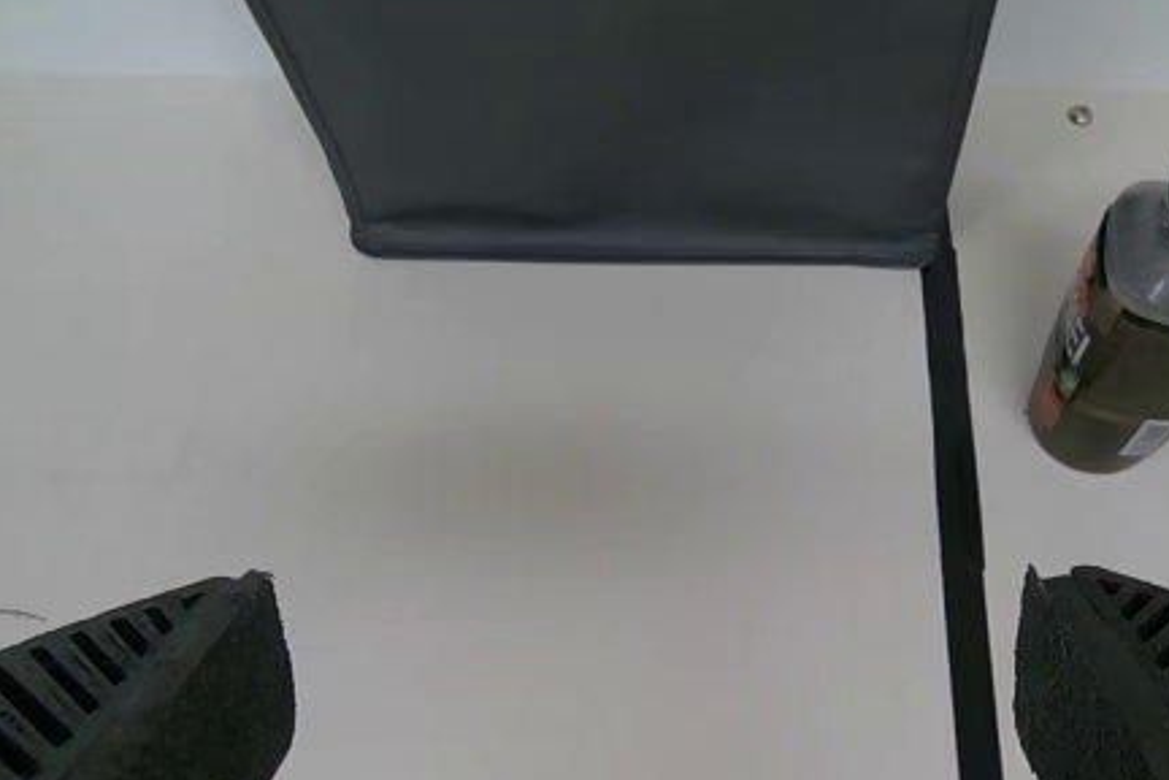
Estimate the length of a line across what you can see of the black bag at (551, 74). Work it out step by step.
True size ≈ 29.3 cm
Opposite edges: (288, 74), (975, 74)
Size in pixels = 975 − 288 = 687 px
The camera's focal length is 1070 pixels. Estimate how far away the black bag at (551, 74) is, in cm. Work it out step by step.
Distance from the camera = focal length × true size ÷ size in pixels = 1070 × 29.3 ÷ 687 = 45.6 cm
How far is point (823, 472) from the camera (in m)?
0.494
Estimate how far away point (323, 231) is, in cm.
54.9
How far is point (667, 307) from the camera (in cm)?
53.2
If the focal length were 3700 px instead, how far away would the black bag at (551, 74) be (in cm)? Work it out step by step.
Distance from the camera = focal length × true size ÷ size in pixels = 3700 × 29.3 ÷ 687 = 157.8 cm
